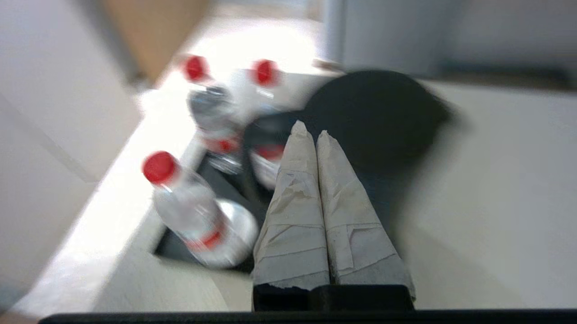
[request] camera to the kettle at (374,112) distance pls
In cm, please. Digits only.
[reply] 25.0
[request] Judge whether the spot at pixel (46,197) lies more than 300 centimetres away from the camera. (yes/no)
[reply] No.
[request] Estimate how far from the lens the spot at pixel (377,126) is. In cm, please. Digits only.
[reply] 24.6
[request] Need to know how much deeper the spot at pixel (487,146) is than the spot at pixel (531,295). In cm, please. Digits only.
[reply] 13.9
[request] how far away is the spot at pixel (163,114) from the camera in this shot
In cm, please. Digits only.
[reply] 184.4
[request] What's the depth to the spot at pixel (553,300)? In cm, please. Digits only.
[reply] 35.6
